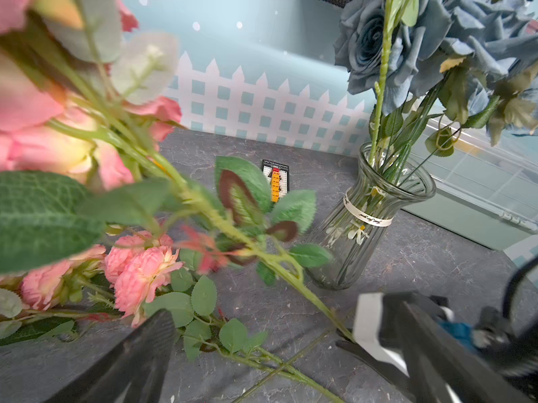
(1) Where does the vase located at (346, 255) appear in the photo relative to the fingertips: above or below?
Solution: above
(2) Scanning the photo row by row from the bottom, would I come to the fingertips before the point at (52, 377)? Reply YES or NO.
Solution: NO
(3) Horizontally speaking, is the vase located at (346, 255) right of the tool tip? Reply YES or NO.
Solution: YES
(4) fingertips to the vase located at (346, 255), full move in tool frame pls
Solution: right by 8.9 cm / down by 12.7 cm / forward by 18.8 cm
